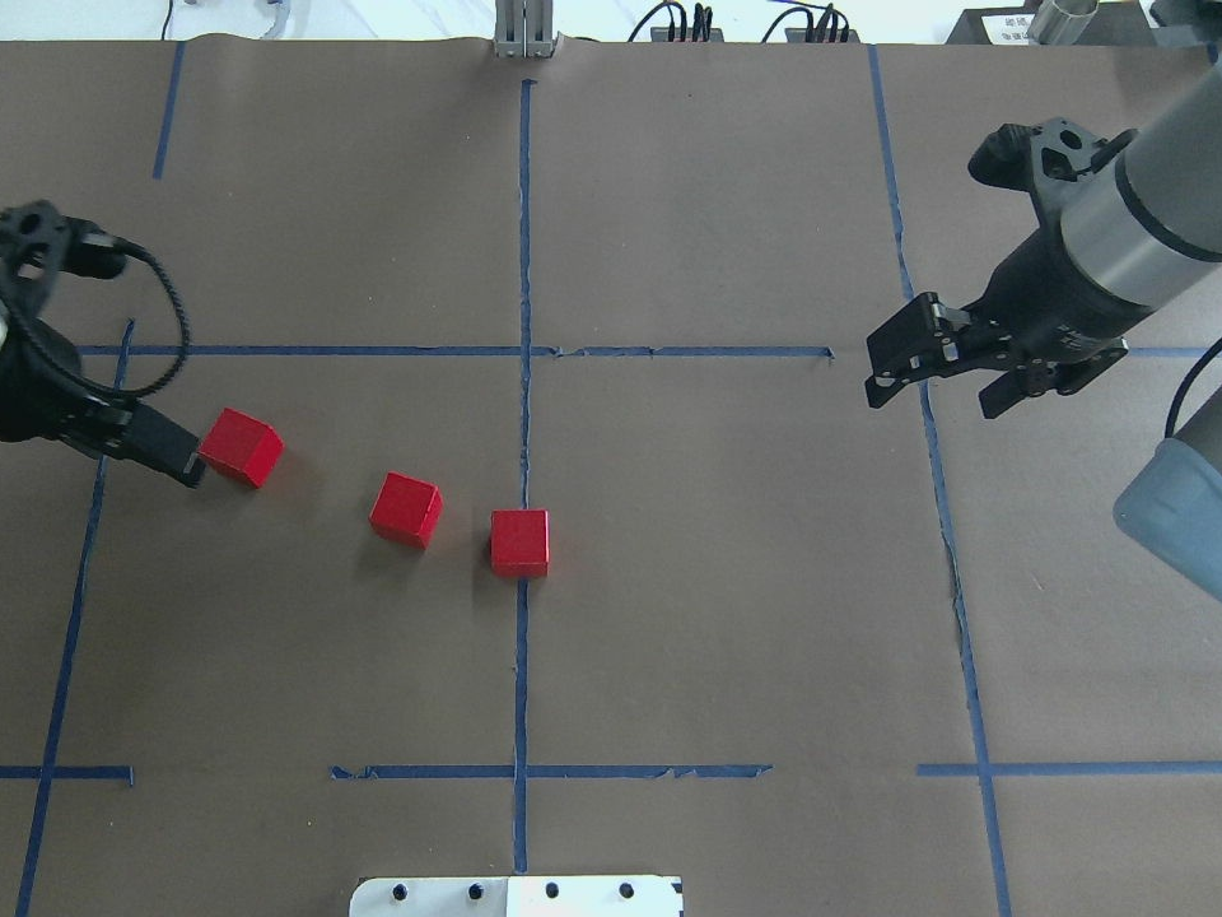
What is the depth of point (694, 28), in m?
1.116
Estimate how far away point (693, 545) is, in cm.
82.6
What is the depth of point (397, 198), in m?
0.965
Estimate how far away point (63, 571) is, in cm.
81.5
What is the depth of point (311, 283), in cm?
92.6
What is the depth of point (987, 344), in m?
0.545
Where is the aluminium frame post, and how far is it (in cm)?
(522, 28), 99.0 cm
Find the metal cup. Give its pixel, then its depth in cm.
(1054, 22), 107.8 cm
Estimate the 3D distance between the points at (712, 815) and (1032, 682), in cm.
31.3
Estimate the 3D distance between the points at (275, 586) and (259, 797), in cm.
18.1
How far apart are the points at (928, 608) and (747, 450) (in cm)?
21.6
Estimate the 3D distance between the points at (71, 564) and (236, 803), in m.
0.270
